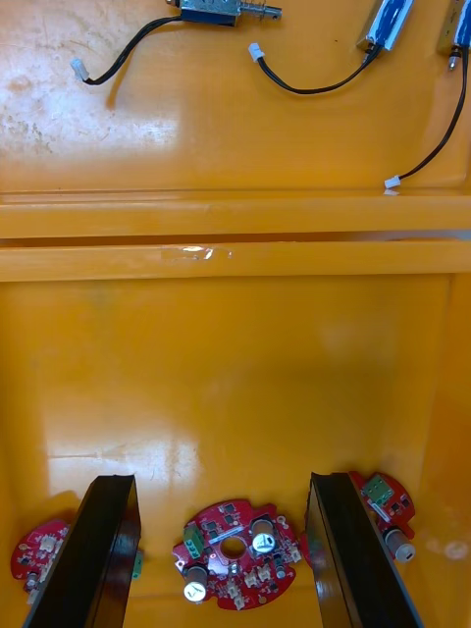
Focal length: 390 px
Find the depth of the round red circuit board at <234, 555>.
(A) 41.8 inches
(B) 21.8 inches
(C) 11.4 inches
C
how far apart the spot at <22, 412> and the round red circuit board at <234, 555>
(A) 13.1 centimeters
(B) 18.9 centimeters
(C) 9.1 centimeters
B
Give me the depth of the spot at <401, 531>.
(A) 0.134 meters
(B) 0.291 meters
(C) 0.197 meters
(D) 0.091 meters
B
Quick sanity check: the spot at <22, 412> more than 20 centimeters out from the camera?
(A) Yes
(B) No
A
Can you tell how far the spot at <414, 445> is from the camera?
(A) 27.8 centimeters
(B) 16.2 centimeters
A
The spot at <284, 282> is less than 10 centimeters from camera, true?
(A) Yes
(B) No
B
